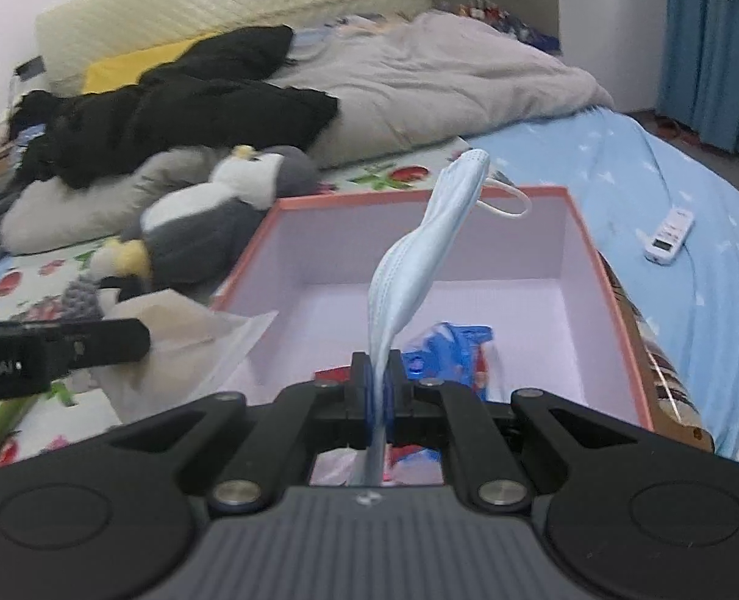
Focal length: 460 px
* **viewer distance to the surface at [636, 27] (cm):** 156.8
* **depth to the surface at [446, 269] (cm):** 49.2
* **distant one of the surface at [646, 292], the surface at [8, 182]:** surface at [8, 182]
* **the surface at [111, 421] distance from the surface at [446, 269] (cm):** 40.2
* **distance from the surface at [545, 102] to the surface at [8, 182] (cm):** 133.0
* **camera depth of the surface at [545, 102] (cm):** 78.9
